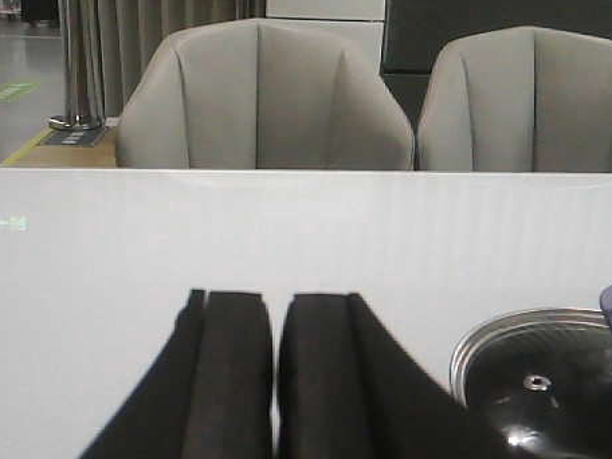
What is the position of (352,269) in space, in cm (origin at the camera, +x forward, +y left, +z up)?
(61.9, -4.3, -3.7)

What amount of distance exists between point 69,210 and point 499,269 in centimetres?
45.6

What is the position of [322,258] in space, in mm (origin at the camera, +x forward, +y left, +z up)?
(637, -16, -28)

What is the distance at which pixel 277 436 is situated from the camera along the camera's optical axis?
9.4 cm

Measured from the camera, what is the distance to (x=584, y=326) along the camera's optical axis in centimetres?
37.4

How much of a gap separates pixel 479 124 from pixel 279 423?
114.4 centimetres

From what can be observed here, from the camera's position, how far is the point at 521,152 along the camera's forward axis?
1.207 m

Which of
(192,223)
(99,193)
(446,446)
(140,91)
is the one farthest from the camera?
(140,91)

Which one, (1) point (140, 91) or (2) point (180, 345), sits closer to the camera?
(2) point (180, 345)

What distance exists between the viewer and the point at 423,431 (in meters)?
0.078

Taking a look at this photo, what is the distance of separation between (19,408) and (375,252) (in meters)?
0.357

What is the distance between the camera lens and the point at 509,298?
58.2cm

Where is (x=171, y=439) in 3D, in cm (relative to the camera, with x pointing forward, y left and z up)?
(7.6, 1.5, -2.4)

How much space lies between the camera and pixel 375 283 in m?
0.596

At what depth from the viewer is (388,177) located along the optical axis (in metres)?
0.877

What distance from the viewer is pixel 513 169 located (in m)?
1.206

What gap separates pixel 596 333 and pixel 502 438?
0.326 metres

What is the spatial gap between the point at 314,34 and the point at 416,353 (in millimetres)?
792

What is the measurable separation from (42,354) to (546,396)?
337 mm

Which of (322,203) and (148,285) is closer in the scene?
(148,285)

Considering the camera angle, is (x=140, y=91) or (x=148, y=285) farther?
(x=140, y=91)

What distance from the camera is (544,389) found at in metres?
0.310

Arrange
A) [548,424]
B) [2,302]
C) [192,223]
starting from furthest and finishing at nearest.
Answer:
[192,223], [2,302], [548,424]
